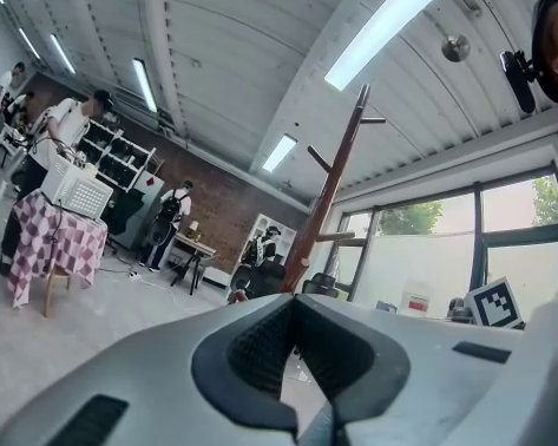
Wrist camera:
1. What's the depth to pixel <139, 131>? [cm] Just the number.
348
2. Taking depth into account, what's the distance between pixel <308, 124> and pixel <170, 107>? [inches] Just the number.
104
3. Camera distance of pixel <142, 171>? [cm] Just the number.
303
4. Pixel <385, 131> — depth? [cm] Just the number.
177
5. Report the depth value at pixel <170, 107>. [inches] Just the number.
107
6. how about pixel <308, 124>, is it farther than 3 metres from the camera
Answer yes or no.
No
